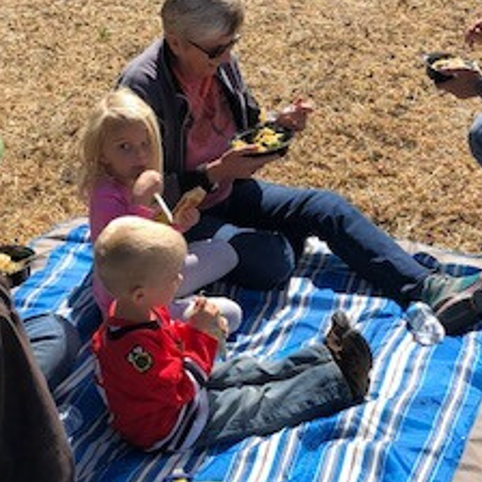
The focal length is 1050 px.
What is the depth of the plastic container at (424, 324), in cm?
381.1
